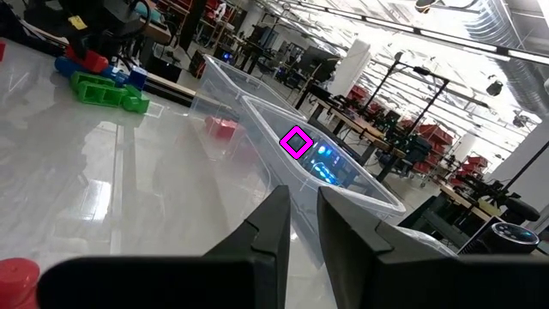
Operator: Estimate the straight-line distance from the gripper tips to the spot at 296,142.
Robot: 43.9 cm.
